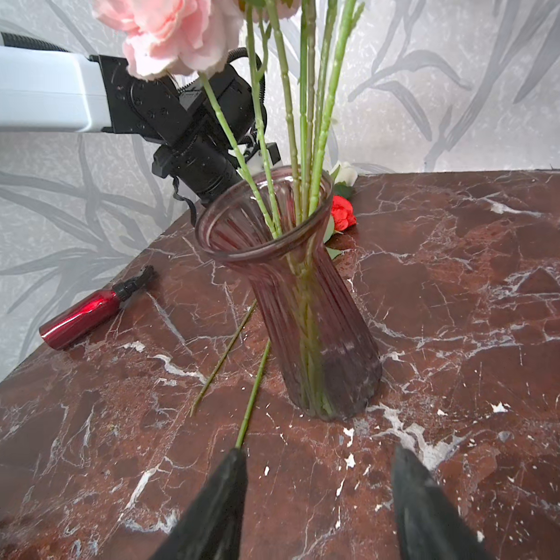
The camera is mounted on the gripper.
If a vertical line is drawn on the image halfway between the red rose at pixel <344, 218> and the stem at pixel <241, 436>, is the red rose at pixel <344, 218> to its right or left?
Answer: right
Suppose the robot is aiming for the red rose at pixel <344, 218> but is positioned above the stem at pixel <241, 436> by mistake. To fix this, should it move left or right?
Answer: right
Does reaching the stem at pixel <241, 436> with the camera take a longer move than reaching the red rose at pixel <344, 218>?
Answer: no
